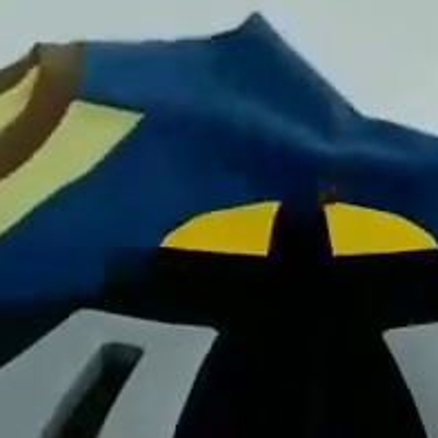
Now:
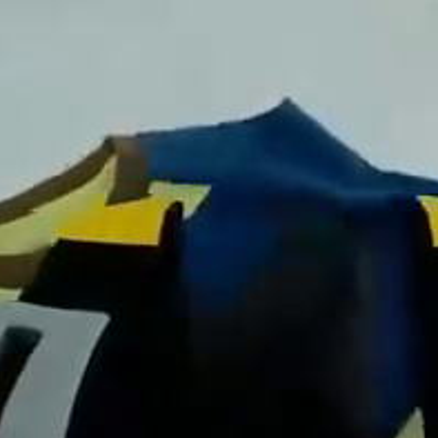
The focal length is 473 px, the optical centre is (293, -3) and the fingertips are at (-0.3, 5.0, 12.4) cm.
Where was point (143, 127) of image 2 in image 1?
[84, 38]
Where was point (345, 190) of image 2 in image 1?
[318, 139]
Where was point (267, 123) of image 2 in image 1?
[232, 44]
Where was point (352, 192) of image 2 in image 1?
[326, 143]
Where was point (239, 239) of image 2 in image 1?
[169, 188]
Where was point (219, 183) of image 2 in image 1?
[154, 112]
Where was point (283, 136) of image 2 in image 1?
[249, 63]
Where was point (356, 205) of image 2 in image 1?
[326, 153]
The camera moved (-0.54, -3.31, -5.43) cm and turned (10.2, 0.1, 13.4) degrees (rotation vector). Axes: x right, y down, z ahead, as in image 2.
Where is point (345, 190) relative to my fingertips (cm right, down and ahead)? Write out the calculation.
Match in image 1: (318, 139)
Lens distortion: too large to triangulate
Estimated depth: about 21.5 cm
Right of the camera: about 2.5 cm
Down from the camera: about 9.4 cm
Offset = (right, down, depth) - fingertips = (2.5, 9.4, 21.5) - (-0.3, 5.0, 12.4) = (2.8, 4.4, 9.1) cm
Between the fingers? no
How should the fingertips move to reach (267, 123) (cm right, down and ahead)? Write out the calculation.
Match in image 1: (232, 44)
Lens distortion: too large to triangulate
Estimated depth: about 26.7 cm
Right of the camera: about -1.5 cm
Down from the camera: about 7.3 cm
Offset = (right, down, depth) - fingertips = (-1.5, 7.3, 26.7) - (-0.3, 5.0, 12.4) = (-1.2, 2.3, 14.3) cm
Between the fingers? no
